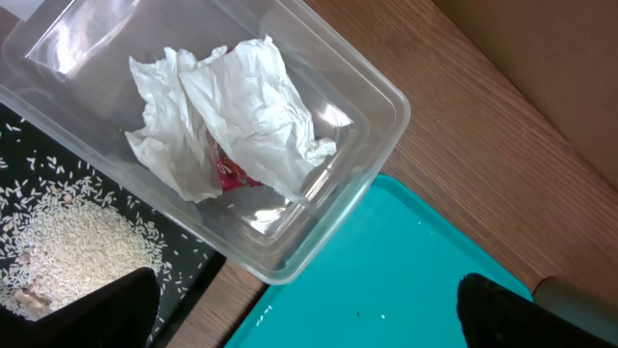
How far off is the teal tray near column 370, row 298 from the fingertips in each gripper direction? Roughly is fine. Answer: I can touch the teal tray near column 370, row 298 with my fingertips by moving 7 cm right, 21 cm down and 19 cm forward.
Distance, please: fingertips to the black tray near column 26, row 140. Roughly is fine. Answer: The gap from the gripper tips to the black tray near column 26, row 140 is around 34 cm.
